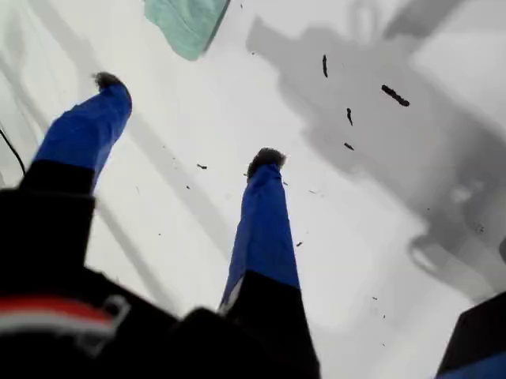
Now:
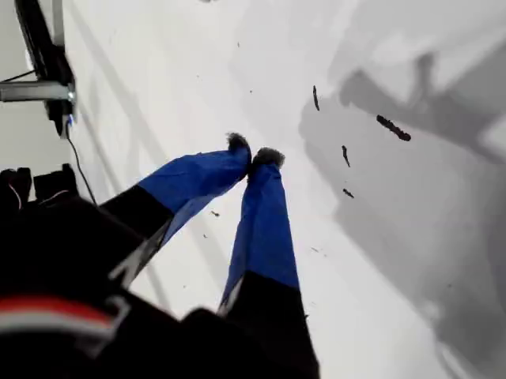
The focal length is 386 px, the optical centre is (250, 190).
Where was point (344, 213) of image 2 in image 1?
[343, 163]
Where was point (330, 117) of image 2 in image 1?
[338, 84]
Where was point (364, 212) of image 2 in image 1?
[362, 161]
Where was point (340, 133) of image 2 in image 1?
[346, 97]
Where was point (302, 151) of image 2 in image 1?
[307, 112]
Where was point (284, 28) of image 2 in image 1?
out of view
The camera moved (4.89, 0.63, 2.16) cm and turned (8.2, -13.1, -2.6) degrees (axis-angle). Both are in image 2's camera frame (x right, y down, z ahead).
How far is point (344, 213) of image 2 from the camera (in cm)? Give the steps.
Same point in image 1: (343, 163)
Lens distortion: small
Without the rotation = (343, 163) rotated by (-8.2, 13.1, 2.6) degrees = (444, 225)
Parallax in x = 444 - 344 = 100 px
Pixels from centre = 444 - 250 = 194 px
Depth = (focal length × move right - pixels from centre × move ahead) / parallax = (386 × 4.89 - 194 × 2.16) / 100 = (1887.54 - 419.04) / 100 = 1468.5 / 100 = 14.7 cm
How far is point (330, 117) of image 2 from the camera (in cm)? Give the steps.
Same point in image 1: (338, 84)
Lens distortion: small
Without the rotation = (338, 84) rotated by (-8.2, 13.1, 2.6) degrees = (438, 142)
Parallax in x = 438 - 330 = 108 px
Pixels from centre = 438 - 250 = 188 px
Depth = (focal length × move right - pixels from centre × move ahead) / parallax = (386 × 4.89 - 188 × 2.16) / 108 = (1887.54 - 406.08) / 108 = 1481.46 / 108 = 13.7 cm
